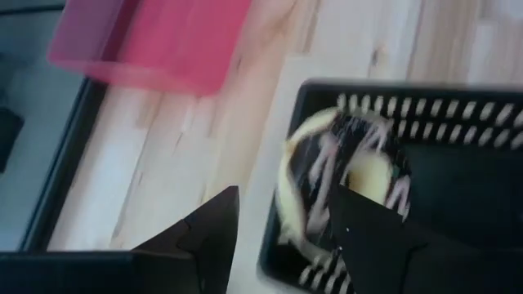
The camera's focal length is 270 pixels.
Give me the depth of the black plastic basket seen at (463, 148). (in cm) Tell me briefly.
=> Looks like 15.6 cm.
